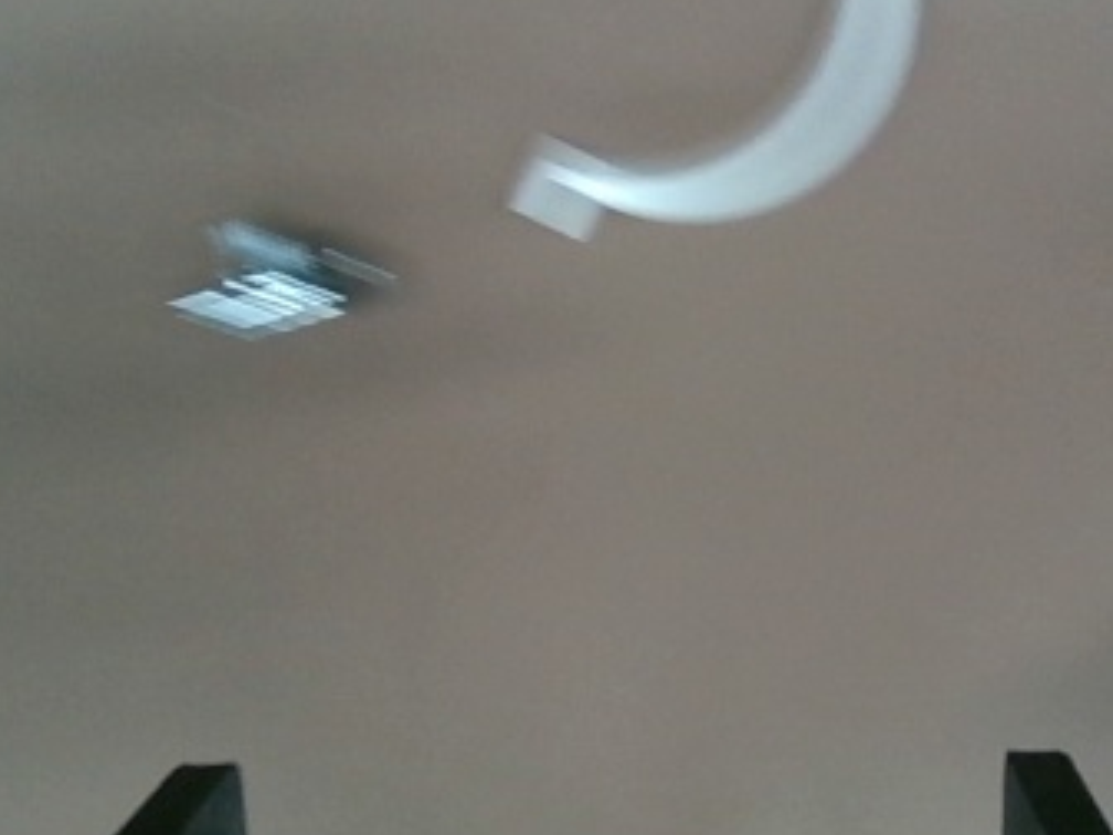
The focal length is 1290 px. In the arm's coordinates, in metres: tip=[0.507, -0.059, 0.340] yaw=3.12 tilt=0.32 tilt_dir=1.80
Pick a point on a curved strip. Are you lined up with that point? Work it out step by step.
Curved strip: pixel (872, 8)
Spot straight below the gripper: (606, 114)
Gap right in the picture ≈ 0.098 m
Gap up in the picture ≈ 0.038 m
Picture right, in the arm's axes = (cos(yaw), sin(yaw)) = (cos(3.12), sin(3.12)) = (-1.000, 0.022)
Picture up, in the arm's axes = (-sin(yaw), cos(yaw)) = (-0.022, -1.000)
Move = gap right × picture right + gap up × picture up = 0.098 × (-1.000, 0.022) + 0.038 × (-0.022, -1.000) = (-0.099, -0.036) m
New position = tip + move = (0.507, -0.059) + (-0.099, -0.036) = (0.408, -0.095) m
Distance to move = √((-0.099)² + (-0.036)²) = 0.105 m
Lined up (within 0.02 m)? 0.105 ≥ 0.02, so no
